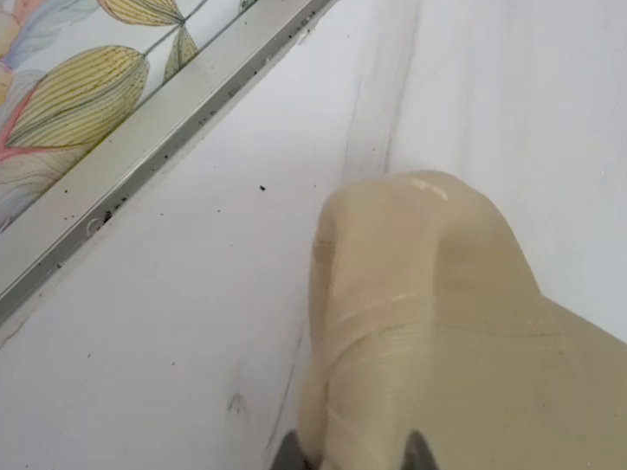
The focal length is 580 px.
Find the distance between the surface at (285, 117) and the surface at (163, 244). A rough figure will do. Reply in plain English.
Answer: About 7 cm.
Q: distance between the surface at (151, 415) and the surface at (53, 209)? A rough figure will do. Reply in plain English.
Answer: I get 9 cm.
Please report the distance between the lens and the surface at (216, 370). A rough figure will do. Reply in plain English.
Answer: 21 cm, roughly.
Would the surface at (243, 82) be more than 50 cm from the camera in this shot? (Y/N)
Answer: N
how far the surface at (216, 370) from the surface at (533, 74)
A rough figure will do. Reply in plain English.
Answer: Roughly 18 cm.
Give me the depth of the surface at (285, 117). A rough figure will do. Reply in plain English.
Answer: Around 24 cm.
